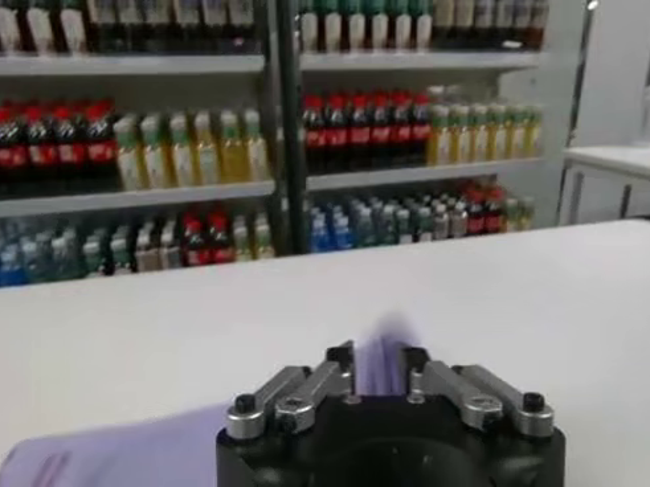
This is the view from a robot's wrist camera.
Distance from the spot at pixel 542,315 to the cloth at pixel 110,449, in metres? Answer: 0.41 metres
In terms of distance from the camera, does the cloth at pixel 110,449 exceed the spot at pixel 542,315? Answer: nope
How far is it from the spot at pixel 610,196 over to the spot at pixel 45,196, in metres? Answer: 2.78 metres
Which object has the greater depth, the spot at pixel 45,196 or the spot at pixel 610,196? Answer: the spot at pixel 610,196
